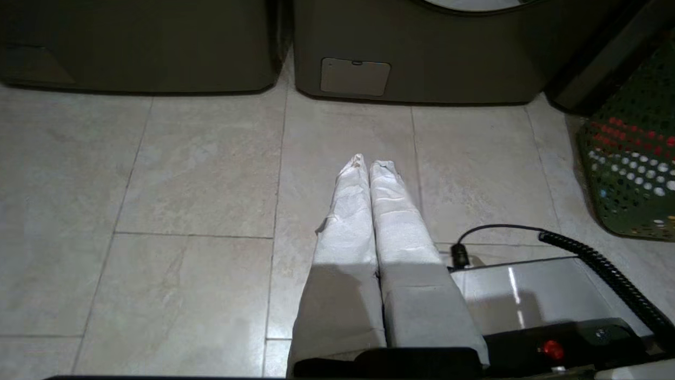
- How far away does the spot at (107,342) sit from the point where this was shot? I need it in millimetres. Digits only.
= 660
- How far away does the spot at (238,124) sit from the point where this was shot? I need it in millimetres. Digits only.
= 888
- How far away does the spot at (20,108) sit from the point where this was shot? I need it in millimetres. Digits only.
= 866
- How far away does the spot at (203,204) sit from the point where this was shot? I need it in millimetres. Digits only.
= 791
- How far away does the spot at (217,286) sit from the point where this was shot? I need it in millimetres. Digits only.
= 719
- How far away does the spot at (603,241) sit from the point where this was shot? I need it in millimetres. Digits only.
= 826
